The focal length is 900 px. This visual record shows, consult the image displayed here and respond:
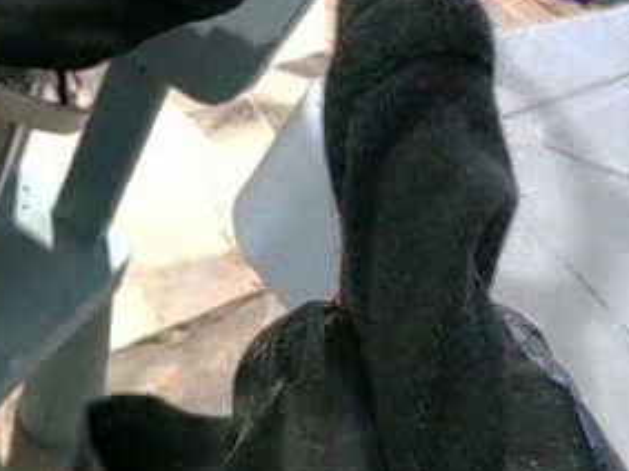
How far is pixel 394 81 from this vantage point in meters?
0.078

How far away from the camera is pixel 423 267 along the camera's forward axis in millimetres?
71

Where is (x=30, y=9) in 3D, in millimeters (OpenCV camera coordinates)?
(-132, -104, 420)

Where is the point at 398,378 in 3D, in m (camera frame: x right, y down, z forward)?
(0.006, 0.011, 0.067)

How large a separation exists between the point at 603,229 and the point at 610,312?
0.087ft

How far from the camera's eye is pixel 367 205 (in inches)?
3.02

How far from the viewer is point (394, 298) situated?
71 mm

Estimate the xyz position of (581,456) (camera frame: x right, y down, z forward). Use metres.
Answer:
(0.019, 0.016, 0.062)

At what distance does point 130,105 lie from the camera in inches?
26.28

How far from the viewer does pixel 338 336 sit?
3.03 inches

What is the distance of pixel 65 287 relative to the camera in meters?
0.710

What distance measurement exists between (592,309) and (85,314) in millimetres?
582

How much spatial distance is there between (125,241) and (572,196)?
58.6cm

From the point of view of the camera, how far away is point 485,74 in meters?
0.079

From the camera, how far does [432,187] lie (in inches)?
2.88

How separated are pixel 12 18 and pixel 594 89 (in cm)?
27.2
